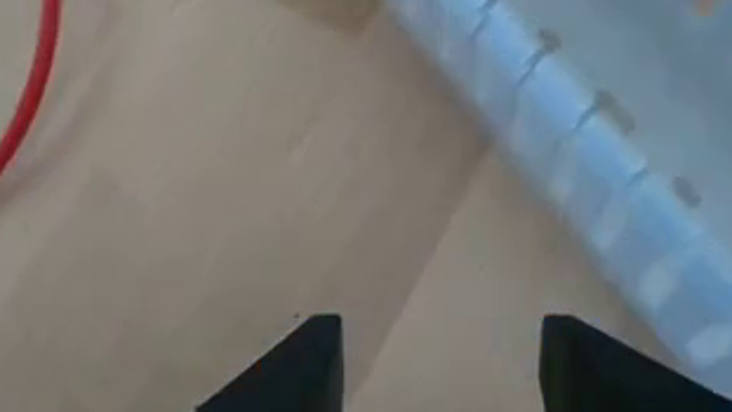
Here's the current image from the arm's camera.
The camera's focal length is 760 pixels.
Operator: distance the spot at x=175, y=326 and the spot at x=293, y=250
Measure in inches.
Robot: 1.3 inches.
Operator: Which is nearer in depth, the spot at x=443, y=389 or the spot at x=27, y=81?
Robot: The spot at x=443, y=389.
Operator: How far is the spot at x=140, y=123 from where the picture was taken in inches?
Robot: 7.9 inches.
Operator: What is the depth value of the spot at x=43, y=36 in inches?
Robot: 8.2 inches.
